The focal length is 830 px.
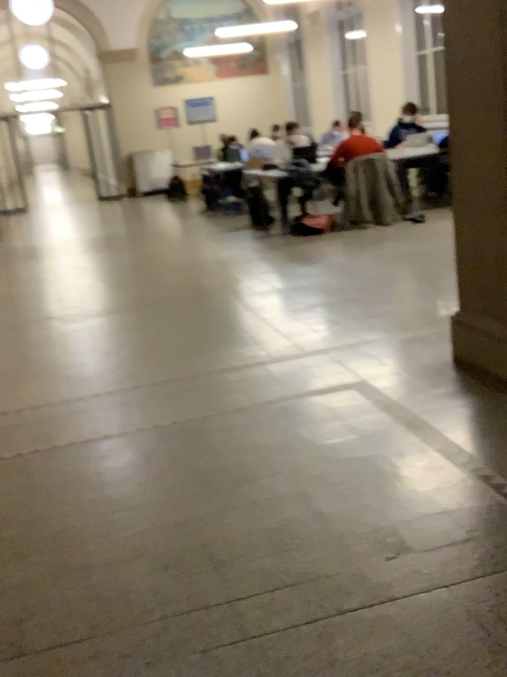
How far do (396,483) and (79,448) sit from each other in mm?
1548

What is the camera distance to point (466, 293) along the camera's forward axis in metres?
4.16

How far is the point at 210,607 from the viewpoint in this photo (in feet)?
8.00

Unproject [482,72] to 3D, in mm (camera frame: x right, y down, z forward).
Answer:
(1001, -1163, 3630)

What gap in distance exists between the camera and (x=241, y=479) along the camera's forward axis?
130 inches

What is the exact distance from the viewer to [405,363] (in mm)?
4415

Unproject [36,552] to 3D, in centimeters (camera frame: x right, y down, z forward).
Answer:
(-76, 75, 290)

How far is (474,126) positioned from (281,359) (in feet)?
5.63

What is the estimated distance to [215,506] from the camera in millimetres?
3089

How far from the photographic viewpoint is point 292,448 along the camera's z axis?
3.54 m

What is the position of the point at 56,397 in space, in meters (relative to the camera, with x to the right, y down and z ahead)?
(-1.10, 0.33, 4.62)

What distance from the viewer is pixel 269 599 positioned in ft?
8.01

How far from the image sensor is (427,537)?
2673 millimetres

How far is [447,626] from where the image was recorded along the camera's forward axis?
2.21 m
